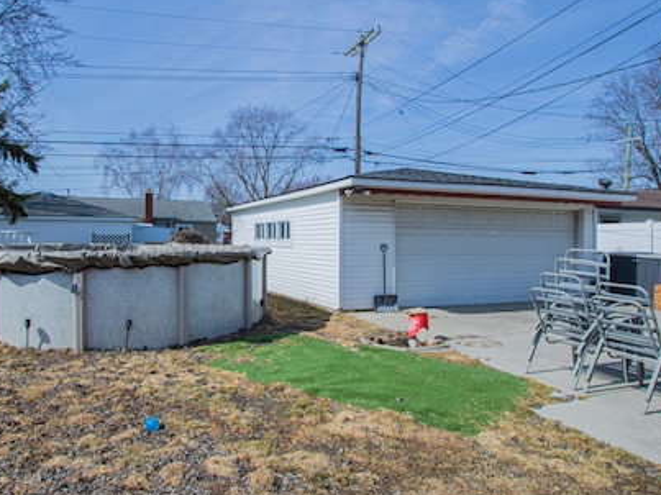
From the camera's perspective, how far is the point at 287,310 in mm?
10227

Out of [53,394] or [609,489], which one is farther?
[53,394]

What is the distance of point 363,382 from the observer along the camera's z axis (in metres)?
4.85

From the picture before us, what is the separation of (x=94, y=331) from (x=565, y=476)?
16.5 ft

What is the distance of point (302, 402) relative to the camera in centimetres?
433

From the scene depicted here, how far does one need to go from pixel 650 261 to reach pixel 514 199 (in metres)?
3.98

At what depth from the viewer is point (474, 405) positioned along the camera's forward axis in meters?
4.42

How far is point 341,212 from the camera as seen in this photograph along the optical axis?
10.1 meters

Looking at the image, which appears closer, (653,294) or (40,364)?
(40,364)

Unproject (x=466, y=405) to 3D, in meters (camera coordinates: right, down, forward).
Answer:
(1.09, 1.30, 4.41)

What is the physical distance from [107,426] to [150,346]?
8.69 feet

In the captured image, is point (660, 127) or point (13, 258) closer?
point (13, 258)

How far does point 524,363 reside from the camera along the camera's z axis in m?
6.11

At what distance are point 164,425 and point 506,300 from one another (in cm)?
982

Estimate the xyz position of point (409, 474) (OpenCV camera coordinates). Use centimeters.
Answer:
(45, 134, 312)

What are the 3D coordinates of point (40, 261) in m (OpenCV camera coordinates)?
(-3.49, 0.17, 5.71)

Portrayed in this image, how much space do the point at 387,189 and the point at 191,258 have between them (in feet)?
15.7

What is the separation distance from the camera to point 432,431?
12.5 feet

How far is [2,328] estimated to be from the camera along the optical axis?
239 inches

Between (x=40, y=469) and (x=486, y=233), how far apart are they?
10.4m

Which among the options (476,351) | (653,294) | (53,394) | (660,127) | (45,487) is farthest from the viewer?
(660,127)

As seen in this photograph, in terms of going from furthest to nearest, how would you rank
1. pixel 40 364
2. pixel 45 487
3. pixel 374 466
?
pixel 40 364
pixel 374 466
pixel 45 487

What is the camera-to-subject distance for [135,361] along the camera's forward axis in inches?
219
